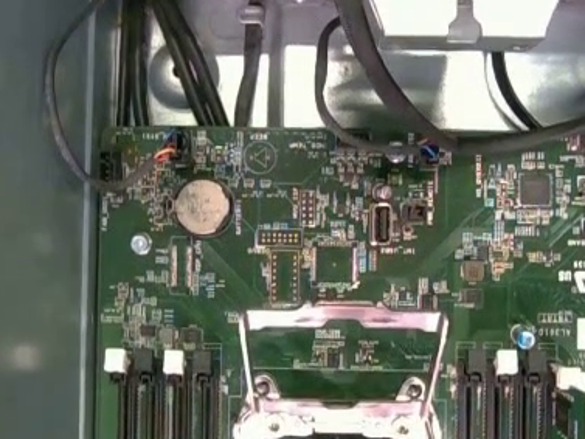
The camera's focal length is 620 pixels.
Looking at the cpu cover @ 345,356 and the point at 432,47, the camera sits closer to the point at 432,47.
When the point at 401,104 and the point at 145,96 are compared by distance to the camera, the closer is the point at 401,104.
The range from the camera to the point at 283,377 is 22.8 cm.
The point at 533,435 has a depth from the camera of 21.8 cm.
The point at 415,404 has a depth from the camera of 22.0 cm.
